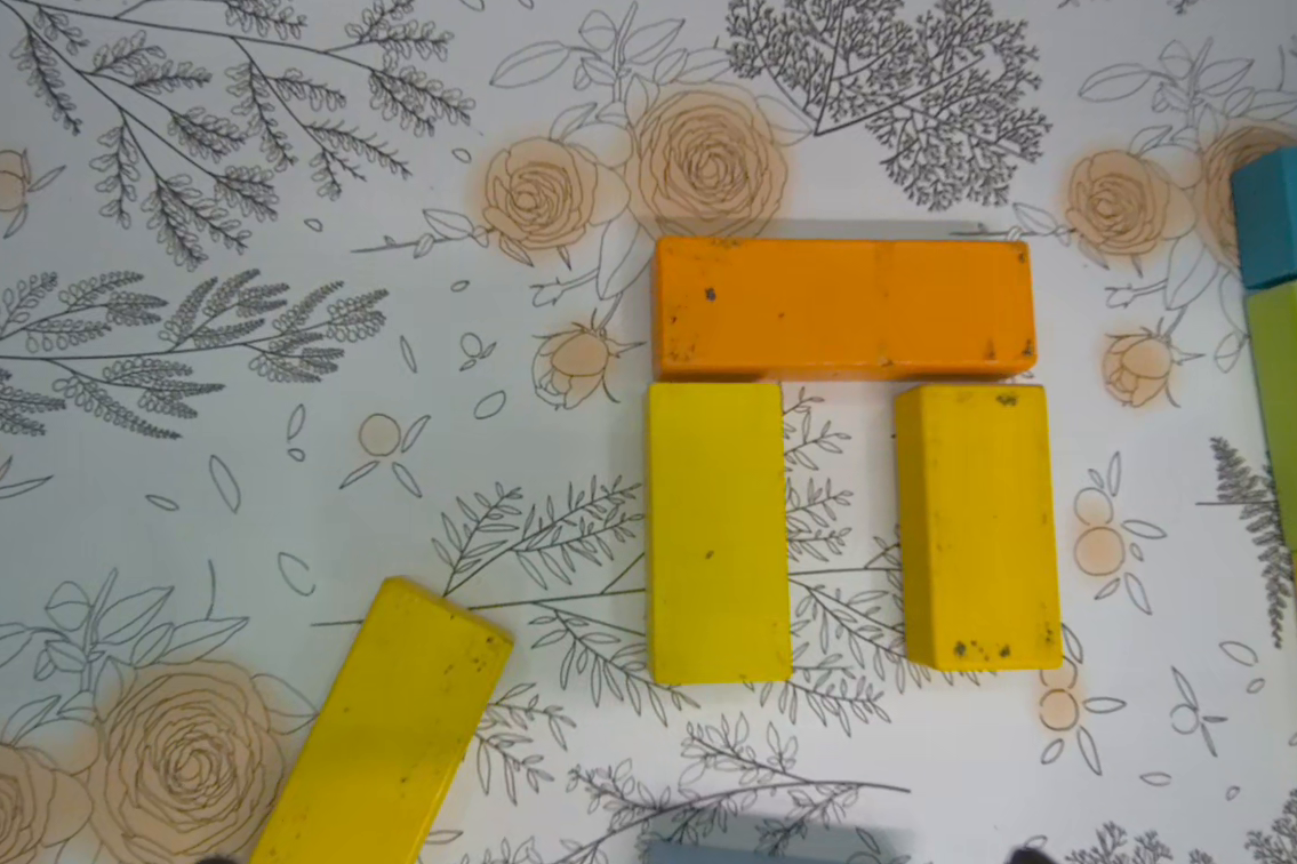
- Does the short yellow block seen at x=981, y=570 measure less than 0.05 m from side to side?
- Yes.
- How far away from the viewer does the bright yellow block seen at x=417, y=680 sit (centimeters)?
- From the lens, the bright yellow block seen at x=417, y=680 is about 15.8 cm away.
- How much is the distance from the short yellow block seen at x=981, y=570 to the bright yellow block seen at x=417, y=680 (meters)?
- The short yellow block seen at x=981, y=570 and the bright yellow block seen at x=417, y=680 are 0.123 m apart.
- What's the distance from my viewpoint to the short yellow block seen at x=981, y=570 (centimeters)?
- Relative to the camera, the short yellow block seen at x=981, y=570 sits at a depth of 17.0 cm.
